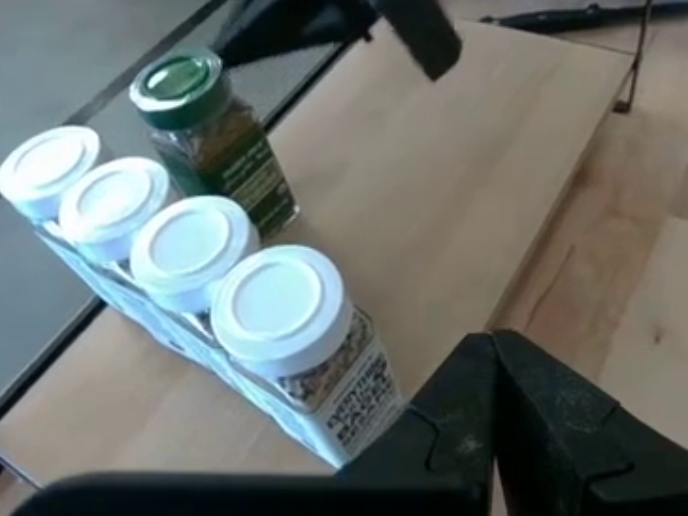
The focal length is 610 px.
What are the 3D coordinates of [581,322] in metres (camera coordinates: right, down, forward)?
(0.136, 0.037, 0.334)

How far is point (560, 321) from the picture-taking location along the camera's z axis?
33.8 cm

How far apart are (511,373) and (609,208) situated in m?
0.332

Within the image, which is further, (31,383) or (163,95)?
(31,383)

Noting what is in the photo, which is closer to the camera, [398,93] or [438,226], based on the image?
[438,226]

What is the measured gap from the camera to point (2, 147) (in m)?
1.989

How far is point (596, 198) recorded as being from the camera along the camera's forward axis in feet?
1.254

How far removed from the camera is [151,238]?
0.757 ft

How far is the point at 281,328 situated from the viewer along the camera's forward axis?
19.6 centimetres

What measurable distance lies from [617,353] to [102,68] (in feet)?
7.102

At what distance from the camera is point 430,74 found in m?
0.251

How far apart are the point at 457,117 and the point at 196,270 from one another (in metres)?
0.233

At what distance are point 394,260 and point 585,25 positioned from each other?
0.307 m

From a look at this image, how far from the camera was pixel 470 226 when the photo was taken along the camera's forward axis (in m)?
0.337

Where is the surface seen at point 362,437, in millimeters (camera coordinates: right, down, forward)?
(8, 74, 253)

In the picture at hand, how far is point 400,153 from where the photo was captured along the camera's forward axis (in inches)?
15.11

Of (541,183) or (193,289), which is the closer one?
(193,289)

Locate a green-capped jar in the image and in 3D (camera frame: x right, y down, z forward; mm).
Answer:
(208, 138), at (-64, -58, 304)
